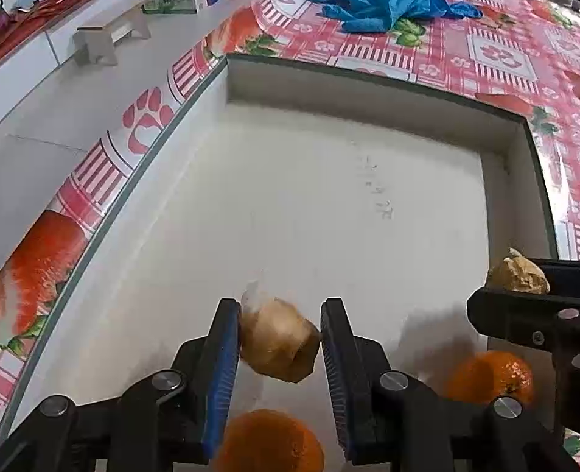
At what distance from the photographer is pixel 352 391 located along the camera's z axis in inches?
3.11

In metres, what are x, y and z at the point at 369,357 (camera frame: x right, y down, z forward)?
(0.021, 0.032, 0.092)

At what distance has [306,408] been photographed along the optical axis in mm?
144

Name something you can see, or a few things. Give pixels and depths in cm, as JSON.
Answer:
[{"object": "tan papery-husked fruit", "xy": [278, 345], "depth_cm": 11.1}, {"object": "shallow white tray", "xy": [375, 83], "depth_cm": 22.2}]

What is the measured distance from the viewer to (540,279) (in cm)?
12.3

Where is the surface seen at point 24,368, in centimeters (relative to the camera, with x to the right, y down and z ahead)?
(-10.6, 5.5, 11.7)

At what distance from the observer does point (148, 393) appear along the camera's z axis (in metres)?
0.07

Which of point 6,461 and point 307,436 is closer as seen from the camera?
point 6,461

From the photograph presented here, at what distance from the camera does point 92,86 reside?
1.23 meters

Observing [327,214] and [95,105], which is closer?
[327,214]

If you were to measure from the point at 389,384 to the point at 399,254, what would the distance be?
11.4 cm

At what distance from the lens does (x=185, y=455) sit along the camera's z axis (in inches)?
2.60

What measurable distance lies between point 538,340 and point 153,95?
0.770ft

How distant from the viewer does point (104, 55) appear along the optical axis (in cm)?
130.9

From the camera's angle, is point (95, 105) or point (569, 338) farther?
point (95, 105)

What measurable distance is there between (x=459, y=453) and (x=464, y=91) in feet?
0.94

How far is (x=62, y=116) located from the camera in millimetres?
1129

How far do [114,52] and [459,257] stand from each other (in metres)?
1.57
